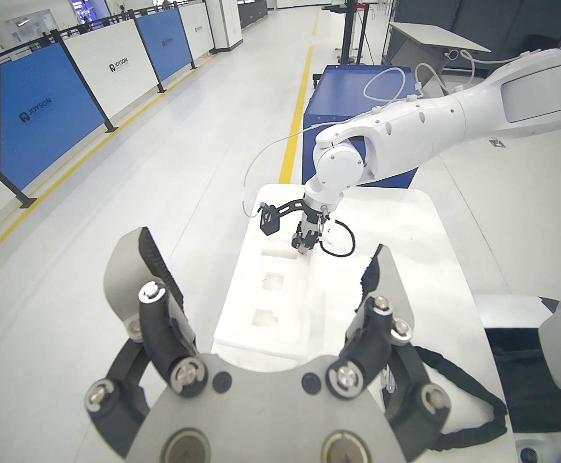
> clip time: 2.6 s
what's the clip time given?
2.6 s
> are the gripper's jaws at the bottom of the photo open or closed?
they're open, with a wide gap between the two fingers.
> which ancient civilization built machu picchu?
the inca built machu picchu in the 15th century.
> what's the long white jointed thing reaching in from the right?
a robot arm
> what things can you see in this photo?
there's a gripper, a white robot arm, a white table with a white tray-like piece on it, a black strap, a blue cabinet and some blue and white barrier panels.
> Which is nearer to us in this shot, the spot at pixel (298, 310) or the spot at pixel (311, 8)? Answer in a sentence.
The spot at pixel (298, 310) is closer.
